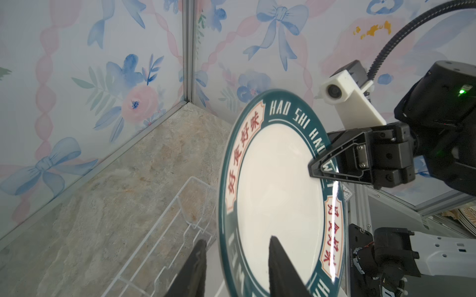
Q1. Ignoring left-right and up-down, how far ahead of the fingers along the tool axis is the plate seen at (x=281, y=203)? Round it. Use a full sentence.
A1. Only counting the approach direction, the plate seen at (x=281, y=203) is forward of the fingertip plane by 6 cm.

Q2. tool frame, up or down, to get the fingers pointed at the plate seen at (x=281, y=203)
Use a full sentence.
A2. For pointing at the plate seen at (x=281, y=203), the required vertical shift in the gripper frame is down.

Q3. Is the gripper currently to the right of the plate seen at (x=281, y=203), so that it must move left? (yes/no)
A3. no

